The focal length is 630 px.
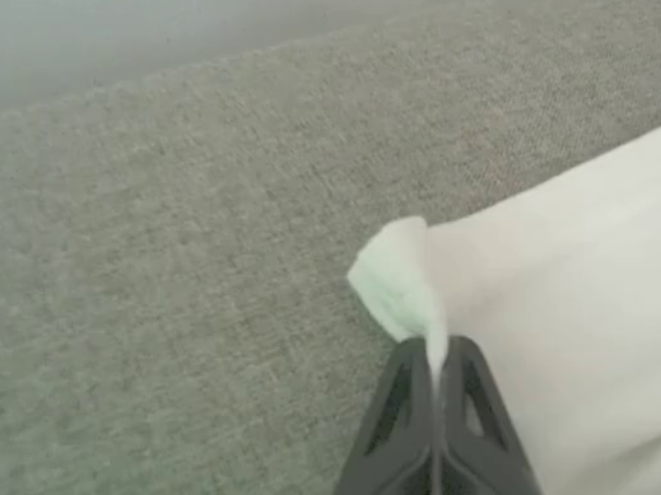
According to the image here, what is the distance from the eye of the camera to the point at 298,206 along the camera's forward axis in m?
0.134

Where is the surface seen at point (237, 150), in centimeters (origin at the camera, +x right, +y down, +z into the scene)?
(-2.0, -2.1, 14.5)

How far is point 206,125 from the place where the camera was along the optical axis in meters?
0.151

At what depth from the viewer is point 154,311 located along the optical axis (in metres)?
0.121

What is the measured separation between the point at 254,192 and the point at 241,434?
2.04 inches

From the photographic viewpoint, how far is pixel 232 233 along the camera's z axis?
0.131 m

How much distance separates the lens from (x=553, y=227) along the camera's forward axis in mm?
127

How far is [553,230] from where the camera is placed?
126mm

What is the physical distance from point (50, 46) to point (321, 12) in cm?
9.5

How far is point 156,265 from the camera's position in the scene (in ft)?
0.416

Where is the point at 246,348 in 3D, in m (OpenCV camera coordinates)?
(-0.014, 0.018, 0.116)

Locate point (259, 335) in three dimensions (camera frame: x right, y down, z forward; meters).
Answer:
(-0.012, 0.016, 0.118)

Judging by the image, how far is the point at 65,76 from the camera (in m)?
0.250

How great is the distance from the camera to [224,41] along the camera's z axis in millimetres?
251
